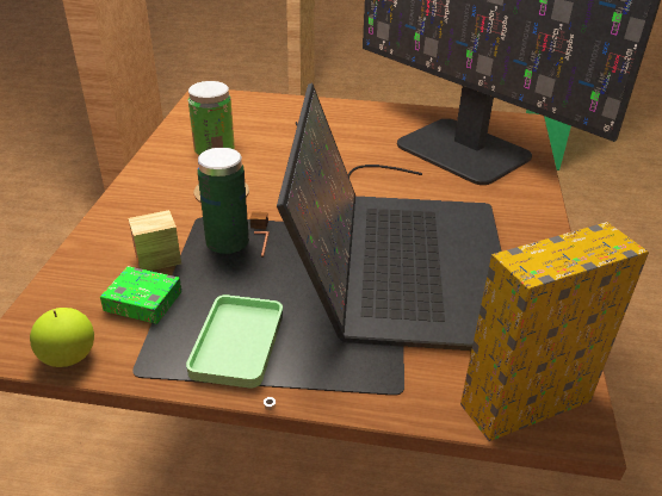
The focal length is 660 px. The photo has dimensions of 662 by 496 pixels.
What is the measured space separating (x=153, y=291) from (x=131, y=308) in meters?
0.036

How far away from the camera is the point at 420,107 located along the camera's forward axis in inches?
56.51

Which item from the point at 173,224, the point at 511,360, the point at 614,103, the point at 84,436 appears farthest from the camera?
the point at 84,436

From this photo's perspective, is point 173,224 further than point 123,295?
Yes

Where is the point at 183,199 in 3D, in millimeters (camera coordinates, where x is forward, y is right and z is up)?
(1120, -253, 83)

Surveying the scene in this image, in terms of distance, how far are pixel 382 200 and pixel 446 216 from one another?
111 mm

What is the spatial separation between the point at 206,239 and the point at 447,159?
49.7 centimetres

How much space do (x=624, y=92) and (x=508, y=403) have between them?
1.834ft

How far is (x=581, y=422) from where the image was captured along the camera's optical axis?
754 mm

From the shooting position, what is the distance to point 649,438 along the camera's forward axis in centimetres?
156.6

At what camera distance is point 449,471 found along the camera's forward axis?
147.9 centimetres

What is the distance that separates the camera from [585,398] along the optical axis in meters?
0.768

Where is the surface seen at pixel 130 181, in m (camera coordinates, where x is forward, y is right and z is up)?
(1.165, -0.356, 0.118)

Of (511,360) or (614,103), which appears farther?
(614,103)

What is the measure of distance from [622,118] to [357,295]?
0.501m

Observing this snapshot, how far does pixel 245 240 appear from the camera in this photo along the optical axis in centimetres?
99.4

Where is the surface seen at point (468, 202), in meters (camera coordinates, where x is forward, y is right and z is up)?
(1.104, 0.230, 0.077)

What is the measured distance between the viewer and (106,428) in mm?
1554

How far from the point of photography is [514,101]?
3.752 ft

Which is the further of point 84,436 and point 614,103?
point 84,436

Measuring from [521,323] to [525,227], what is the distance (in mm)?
480

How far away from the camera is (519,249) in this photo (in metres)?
0.645

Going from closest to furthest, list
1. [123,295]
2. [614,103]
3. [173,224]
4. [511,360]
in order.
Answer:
[511,360] < [123,295] < [173,224] < [614,103]
